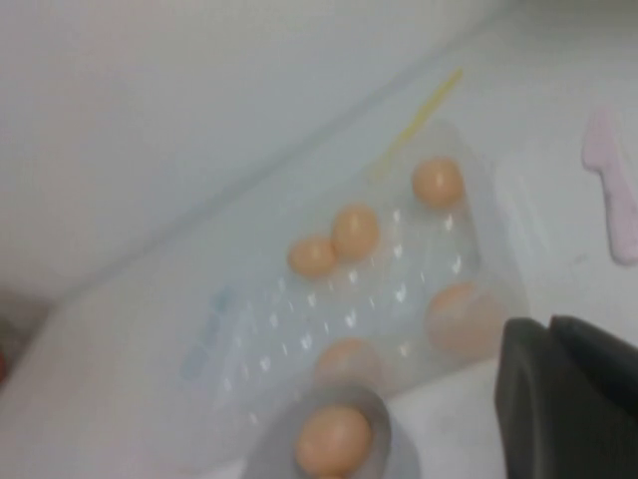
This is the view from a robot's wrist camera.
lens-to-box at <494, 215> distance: 18.6 inches
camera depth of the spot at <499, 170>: 20.1 inches
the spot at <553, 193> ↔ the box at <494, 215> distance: 1.9 inches
